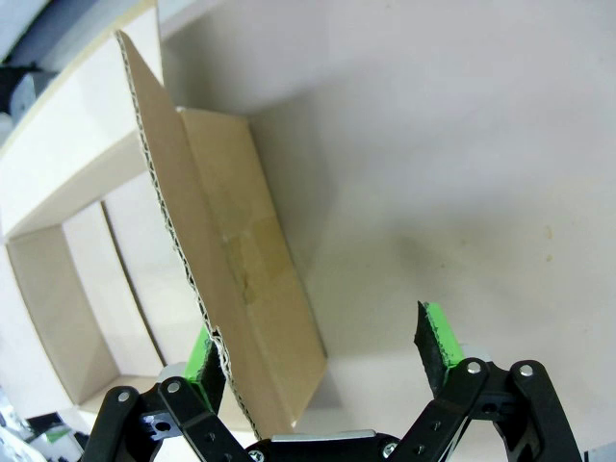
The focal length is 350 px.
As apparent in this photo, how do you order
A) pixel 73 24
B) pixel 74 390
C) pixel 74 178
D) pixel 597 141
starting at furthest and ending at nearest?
pixel 73 24 → pixel 74 390 → pixel 74 178 → pixel 597 141

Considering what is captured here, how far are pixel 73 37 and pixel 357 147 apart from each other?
6.629ft

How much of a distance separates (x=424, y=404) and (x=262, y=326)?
0.638 ft

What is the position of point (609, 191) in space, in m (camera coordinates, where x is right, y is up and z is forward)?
(0.254, 0.040, 0.216)

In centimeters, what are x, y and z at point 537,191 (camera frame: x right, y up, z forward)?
(18.5, 3.8, 24.0)

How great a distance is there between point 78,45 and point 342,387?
2032mm

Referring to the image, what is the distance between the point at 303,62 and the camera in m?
0.279

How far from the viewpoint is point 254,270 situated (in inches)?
10.03

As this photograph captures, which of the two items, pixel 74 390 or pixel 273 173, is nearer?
pixel 273 173

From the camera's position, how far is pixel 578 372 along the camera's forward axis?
0.828ft

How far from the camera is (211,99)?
31.4 cm

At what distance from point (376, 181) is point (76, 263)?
1.421 ft

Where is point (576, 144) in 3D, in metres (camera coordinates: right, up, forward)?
(0.218, 0.076, 0.220)

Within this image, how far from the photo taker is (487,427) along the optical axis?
0.295 metres

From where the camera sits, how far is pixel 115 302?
0.421m

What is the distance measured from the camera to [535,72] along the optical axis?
8.59 inches

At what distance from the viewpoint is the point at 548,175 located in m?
0.234

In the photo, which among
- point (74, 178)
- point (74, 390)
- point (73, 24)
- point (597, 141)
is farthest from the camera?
point (73, 24)

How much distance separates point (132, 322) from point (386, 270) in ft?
1.101

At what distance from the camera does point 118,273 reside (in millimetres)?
405

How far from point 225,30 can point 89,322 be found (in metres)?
0.430

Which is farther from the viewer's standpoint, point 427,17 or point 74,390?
point 74,390
